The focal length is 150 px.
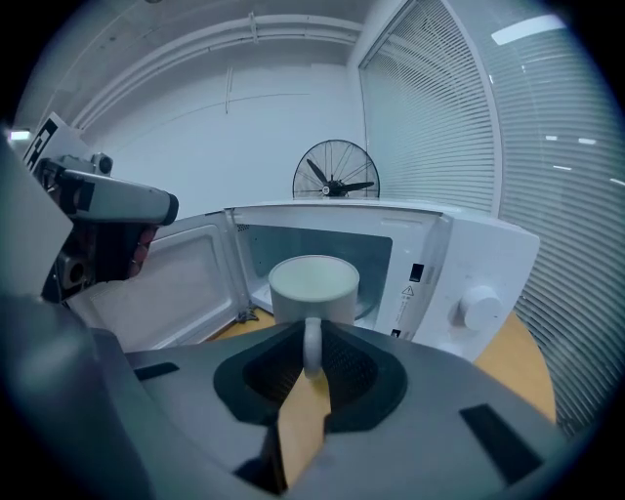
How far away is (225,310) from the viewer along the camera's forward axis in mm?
286

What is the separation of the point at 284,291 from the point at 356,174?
3.676ft

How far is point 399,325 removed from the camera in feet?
0.565

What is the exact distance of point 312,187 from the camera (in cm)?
119.7

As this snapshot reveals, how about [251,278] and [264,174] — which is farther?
[264,174]

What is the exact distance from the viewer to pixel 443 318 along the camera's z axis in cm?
11.2

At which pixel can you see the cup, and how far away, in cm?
(313, 286), 11.3 cm

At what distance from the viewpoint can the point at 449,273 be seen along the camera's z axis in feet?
0.335

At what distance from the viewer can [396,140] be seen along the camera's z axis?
0.801 m

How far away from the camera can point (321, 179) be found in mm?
1132

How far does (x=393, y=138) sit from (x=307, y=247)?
103.0 cm

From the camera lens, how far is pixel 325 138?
127.9 cm

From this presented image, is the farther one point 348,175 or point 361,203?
point 348,175

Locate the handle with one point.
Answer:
(311,341)

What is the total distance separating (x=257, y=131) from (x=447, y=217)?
67.61 inches

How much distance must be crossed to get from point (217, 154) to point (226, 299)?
152.9 centimetres

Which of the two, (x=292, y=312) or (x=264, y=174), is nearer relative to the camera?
(x=292, y=312)

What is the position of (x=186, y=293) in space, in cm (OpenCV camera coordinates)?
(-23.7, 8.3, 21.8)

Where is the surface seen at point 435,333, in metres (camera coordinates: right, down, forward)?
(0.132, 0.092, 0.121)
